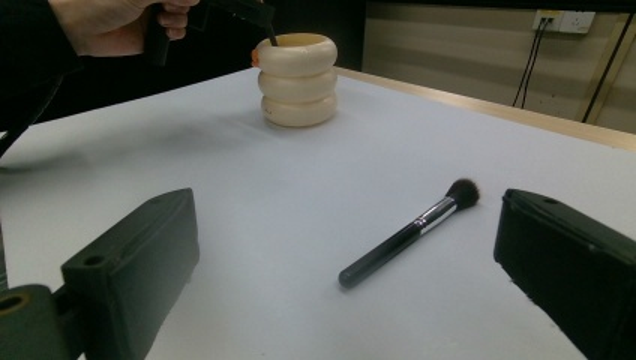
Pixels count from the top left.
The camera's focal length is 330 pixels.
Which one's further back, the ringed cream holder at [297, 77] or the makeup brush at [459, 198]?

ringed cream holder

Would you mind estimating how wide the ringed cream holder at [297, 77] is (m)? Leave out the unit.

0.096

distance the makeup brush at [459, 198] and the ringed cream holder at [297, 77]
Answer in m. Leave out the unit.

0.224

